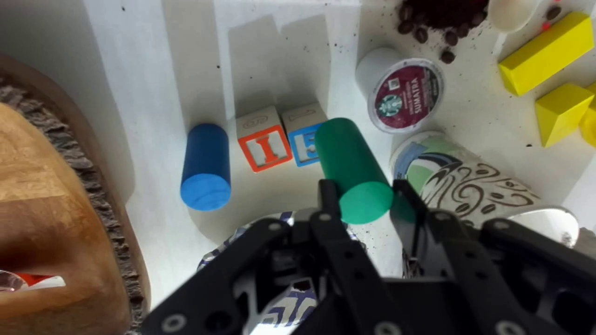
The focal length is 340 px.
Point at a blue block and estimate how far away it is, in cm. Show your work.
Location: (205, 168)
Opposite edges: (183, 167), (229, 167)
Apparent size = 229 - 183 = 46 px
Actual size ≈ 2.7 cm
Depth = focal length * actual size / apparent size = 340 * 2.7 / 46 = 20.0 cm
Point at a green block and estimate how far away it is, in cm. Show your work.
Location: (350, 163)
Opposite edges: (330, 179), (376, 160)
Apparent size = sqrt((376 - 330)^2 + (179 - 160)^2) = 50 px
Actual size ≈ 2.5 cm
Depth = focal length * actual size / apparent size = 340 * 2.5 / 50 = 17.0 cm
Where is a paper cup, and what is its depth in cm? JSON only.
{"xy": [479, 181], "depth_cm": 21.2}
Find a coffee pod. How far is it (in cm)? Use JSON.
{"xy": [405, 95], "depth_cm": 20.4}
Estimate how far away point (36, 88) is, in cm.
15.5
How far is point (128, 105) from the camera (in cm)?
22.3
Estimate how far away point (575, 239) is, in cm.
20.5
